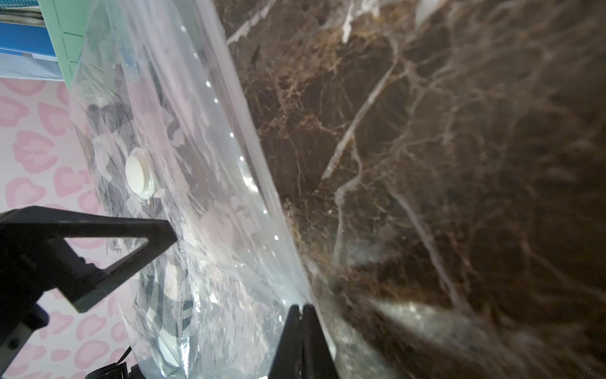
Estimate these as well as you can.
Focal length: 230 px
**Question:** Distance, the surface at [374, 87] to the surface at [131, 263] in m? Round it. Just the number.
**Answer:** 0.17

**Question:** Report the point-to-point distance between the surface at [251, 95] and the surface at [383, 94]. Report lengths in m. Round it. Just the number.
**Answer:** 0.08

**Question:** Check which of the surface at [374, 87] and the surface at [131, 263] is farther from the camera.
**Answer:** surface at [131, 263]

**Question:** Length of the straight line joining the surface at [319, 285] and the surface at [439, 366] in m? Round it. Just the number.
**Answer:** 0.05

**Question:** Is the surface at [383, 94] further back in the scene than the surface at [66, 321]?
**Answer:** no

**Question:** Camera distance of the surface at [439, 366] in m? Round it. Just the number.
**Answer:** 0.07

